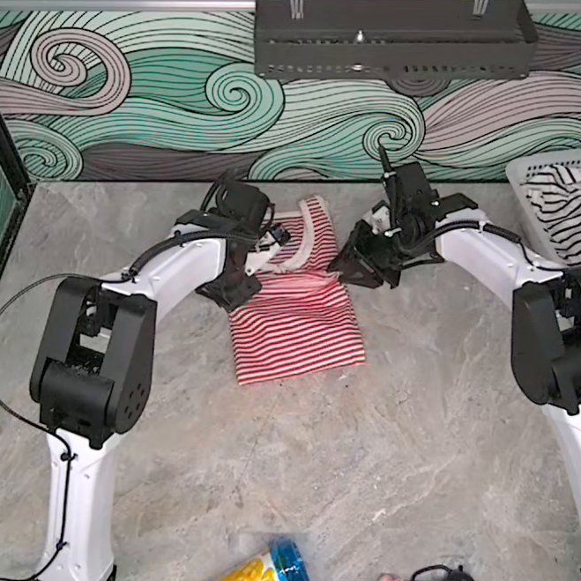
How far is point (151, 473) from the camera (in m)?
0.88
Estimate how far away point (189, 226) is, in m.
0.75
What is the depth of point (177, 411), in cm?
94.0
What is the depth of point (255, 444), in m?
0.90
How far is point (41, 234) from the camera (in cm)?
115.6
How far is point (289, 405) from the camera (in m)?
0.95
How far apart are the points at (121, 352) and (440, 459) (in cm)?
52.8
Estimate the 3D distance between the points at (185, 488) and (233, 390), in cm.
15.6
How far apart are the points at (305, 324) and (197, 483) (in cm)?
27.4
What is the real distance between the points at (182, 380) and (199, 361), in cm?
3.9
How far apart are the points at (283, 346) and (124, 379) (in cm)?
43.1
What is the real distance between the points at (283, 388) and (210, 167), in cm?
48.1
